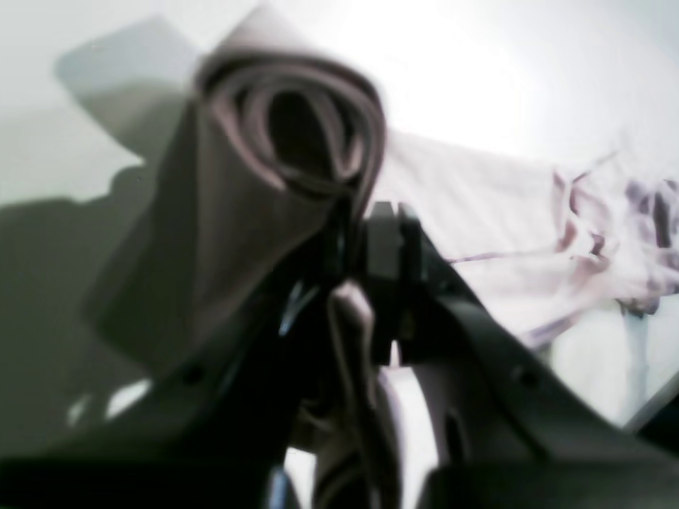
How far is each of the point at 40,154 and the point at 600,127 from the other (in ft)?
1.331

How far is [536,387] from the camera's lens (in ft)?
0.196

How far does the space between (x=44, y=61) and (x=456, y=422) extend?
15.6 cm

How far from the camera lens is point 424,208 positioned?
0.206m

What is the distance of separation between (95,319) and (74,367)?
16 millimetres

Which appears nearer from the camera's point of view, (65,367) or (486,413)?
(486,413)

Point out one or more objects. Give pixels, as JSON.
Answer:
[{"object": "cloth", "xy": [251, 205]}]

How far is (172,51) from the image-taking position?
145 millimetres

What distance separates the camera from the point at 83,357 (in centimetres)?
13.1

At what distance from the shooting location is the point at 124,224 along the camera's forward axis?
0.137 metres

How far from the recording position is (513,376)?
61mm

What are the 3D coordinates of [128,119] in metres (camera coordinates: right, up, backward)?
(-0.072, 0.046, -0.138)

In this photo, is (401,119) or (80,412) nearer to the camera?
(80,412)

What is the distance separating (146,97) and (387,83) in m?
0.118

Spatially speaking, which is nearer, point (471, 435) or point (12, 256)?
point (471, 435)

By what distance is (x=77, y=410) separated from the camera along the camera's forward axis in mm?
130

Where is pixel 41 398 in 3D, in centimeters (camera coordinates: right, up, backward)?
(-9.2, -4.5, -12.5)

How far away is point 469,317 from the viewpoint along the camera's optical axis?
0.075 meters
